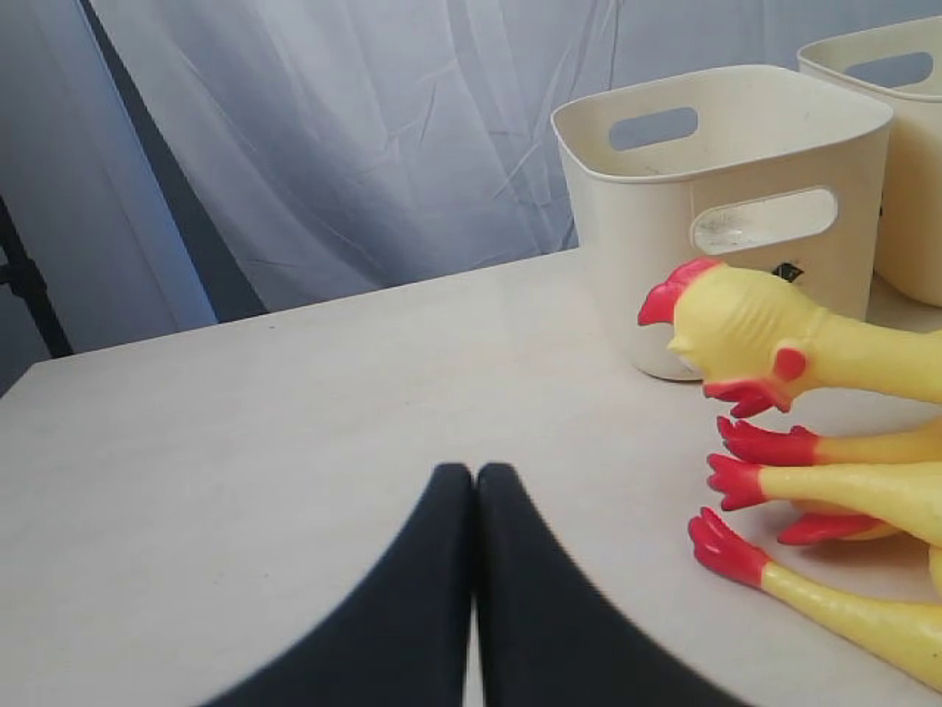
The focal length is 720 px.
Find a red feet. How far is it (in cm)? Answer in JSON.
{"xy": [721, 551], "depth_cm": 32.2}
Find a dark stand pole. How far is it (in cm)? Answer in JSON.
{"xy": [50, 332], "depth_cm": 80.0}
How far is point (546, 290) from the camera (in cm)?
63.0
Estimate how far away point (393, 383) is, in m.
0.547
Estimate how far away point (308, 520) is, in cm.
42.9
